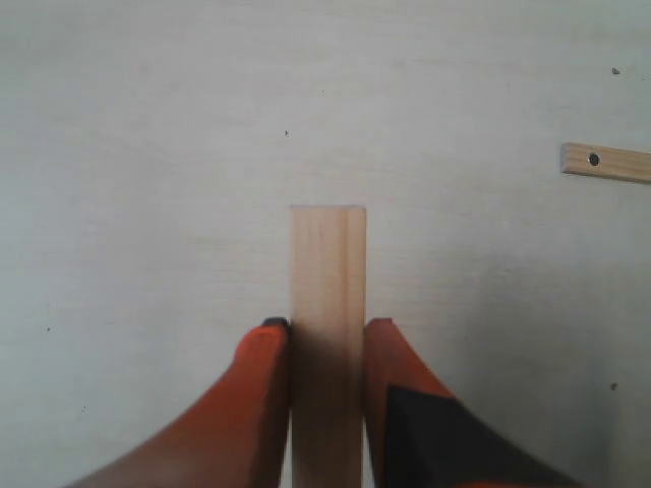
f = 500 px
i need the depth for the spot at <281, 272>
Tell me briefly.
I'd estimate 26.8 cm.
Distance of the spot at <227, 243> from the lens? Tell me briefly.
Its depth is about 26.4 cm.
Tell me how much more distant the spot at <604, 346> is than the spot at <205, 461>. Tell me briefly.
Roughly 24.1 cm.
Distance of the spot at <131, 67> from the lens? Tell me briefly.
Estimated at 26.9 cm.
